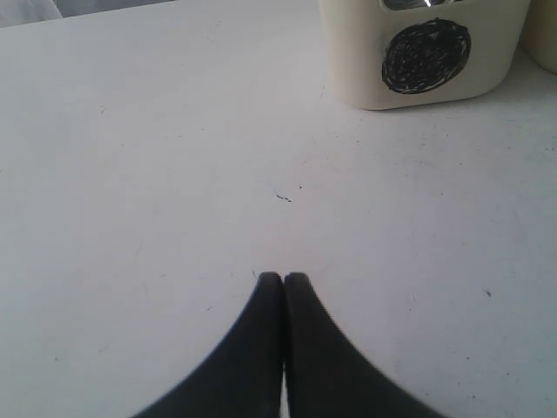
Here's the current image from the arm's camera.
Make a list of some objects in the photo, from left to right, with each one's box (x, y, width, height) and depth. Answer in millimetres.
beige plastic container: [319, 0, 210, 110], 330 mm
beige plastic container: [521, 0, 36, 73], 363 mm

